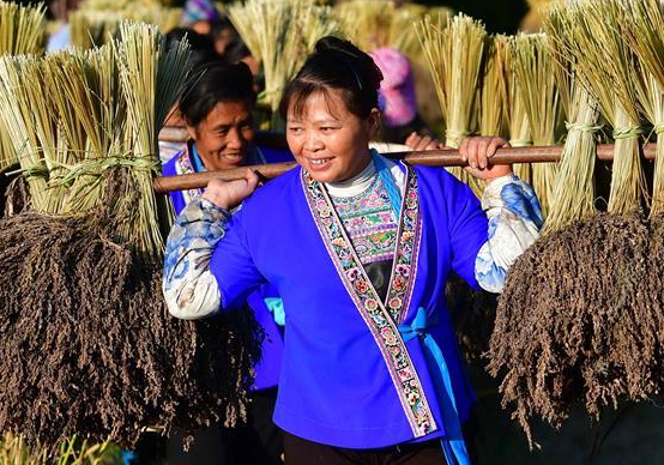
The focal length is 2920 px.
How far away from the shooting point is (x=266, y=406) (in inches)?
279

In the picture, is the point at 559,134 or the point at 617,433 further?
the point at 617,433

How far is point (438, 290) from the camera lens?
5583 mm

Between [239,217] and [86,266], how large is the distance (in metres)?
0.33

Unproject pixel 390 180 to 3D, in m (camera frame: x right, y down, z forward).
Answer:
(0.11, -0.10, 5.68)

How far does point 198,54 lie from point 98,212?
112 centimetres

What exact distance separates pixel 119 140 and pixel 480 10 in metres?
26.3

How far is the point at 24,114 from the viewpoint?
20.8 feet

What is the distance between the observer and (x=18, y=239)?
596 centimetres

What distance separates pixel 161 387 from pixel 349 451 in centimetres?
48

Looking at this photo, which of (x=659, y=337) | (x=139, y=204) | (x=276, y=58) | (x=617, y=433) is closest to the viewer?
(x=659, y=337)

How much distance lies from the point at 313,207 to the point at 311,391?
35 cm

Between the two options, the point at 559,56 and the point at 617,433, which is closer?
the point at 559,56

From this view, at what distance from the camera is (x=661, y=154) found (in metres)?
5.55

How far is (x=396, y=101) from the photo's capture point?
9556 millimetres

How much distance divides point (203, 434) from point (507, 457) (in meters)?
5.26

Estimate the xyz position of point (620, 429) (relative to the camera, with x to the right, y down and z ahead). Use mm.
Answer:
(1321, 903, 13407)

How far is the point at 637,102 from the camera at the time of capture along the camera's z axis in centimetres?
571

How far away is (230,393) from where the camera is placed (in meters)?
6.06

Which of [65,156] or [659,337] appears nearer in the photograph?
[659,337]

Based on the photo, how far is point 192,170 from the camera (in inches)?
284

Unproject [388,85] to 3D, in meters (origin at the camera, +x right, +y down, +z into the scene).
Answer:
(0.19, -0.48, 9.58)

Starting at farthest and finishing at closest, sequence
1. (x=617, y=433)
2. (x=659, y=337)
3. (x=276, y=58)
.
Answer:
(x=617, y=433) > (x=276, y=58) > (x=659, y=337)
